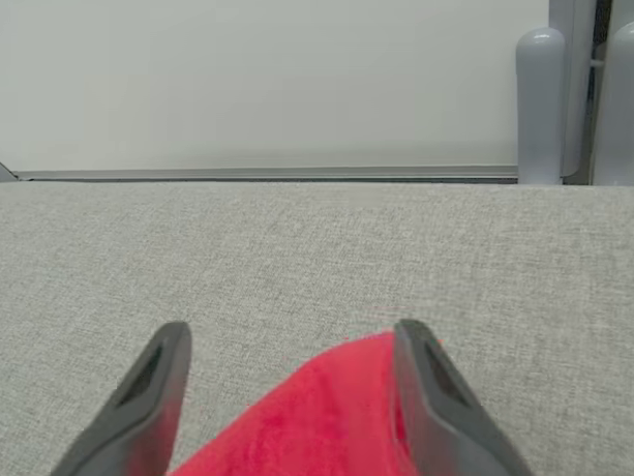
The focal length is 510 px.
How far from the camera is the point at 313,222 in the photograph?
234 millimetres

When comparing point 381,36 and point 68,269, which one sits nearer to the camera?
point 68,269

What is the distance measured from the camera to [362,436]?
0.144 meters

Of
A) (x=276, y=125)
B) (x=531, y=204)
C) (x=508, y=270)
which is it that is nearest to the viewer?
(x=508, y=270)

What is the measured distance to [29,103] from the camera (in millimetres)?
773

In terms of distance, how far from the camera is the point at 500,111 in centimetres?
52.7

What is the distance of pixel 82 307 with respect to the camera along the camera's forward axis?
0.235 meters

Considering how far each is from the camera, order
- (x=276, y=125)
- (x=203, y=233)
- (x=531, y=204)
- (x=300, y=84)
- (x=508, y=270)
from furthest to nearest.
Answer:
(x=276, y=125)
(x=300, y=84)
(x=203, y=233)
(x=531, y=204)
(x=508, y=270)

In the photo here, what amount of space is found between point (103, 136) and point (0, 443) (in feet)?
2.183

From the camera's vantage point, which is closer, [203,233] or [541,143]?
[203,233]

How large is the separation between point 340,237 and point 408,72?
352 mm

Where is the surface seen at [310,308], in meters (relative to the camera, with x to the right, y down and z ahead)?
(-0.003, 0.027, 0.195)

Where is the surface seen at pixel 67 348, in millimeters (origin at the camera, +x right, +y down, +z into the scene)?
(-112, 49, 218)

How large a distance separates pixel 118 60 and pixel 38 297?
473 millimetres

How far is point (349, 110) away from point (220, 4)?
170 mm

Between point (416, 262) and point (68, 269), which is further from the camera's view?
point (68, 269)

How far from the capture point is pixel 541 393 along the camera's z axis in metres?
0.148

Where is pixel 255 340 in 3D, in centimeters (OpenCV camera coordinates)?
(-2.3, 3.9, 19.0)

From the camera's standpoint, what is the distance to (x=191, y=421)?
0.173 metres

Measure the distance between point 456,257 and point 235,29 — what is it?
44.0cm

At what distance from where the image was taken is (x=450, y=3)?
0.457 m

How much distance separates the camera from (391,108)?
22.22 inches

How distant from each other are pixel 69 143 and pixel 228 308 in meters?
0.743
